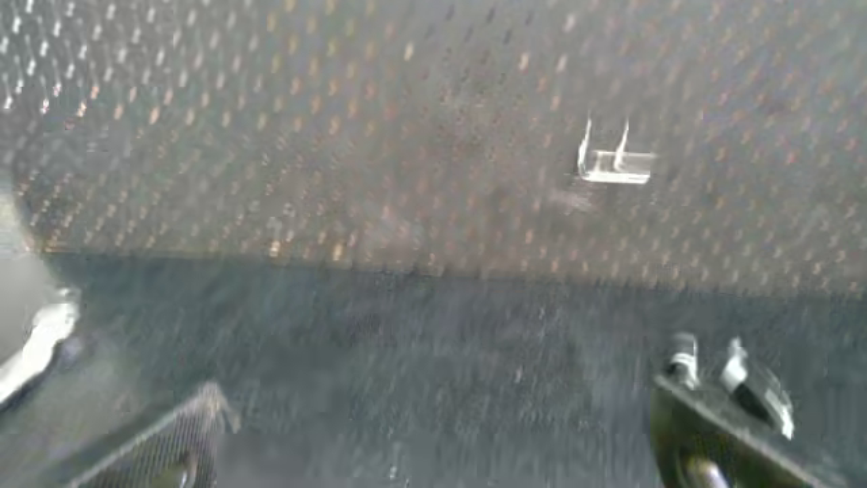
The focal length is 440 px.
Question: how far left-right is the hook at (x=612, y=161) relative to the hand
Tell me briefly.
Answer: 12.3cm right to line up with the hook at (x=612, y=161).

Question: What is the depth value of the hook at (x=612, y=161)? Tell me briefly.
Answer: I'd estimate 32.4cm.

